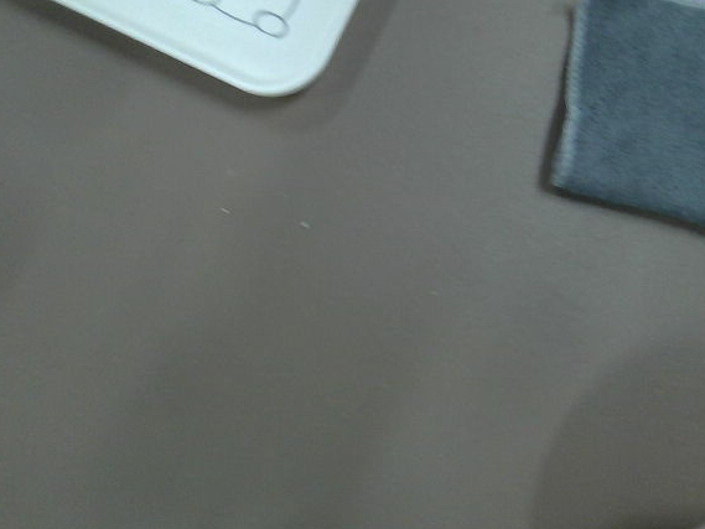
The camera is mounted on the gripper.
Prompt: distance camera the surface at (258, 379)
Use centimetres. A rough figure will do. Return JSON.
Response: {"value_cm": 29}

Prompt: How far from the camera would you say the surface at (529, 237) is? Use centimetres. A rough figure will do. Return JSON.
Response: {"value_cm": 29}

Prompt: camera to the surface at (506, 76) distance pls
Use centimetres. A rough figure will do. Return JSON.
Response: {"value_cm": 30}

Prompt: Depth estimate for the surface at (157, 286), please. Use centimetres. A rough figure will do. Return JSON.
Response: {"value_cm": 29}

Prompt: What's the range from the camera to the surface at (322, 327)? Use centimetres. A rough figure will do. Return JSON.
Response: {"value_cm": 29}

Prompt: How much distance separates the camera from the surface at (182, 262)? Use centimetres. A rough figure will do. Return JSON.
Response: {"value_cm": 30}

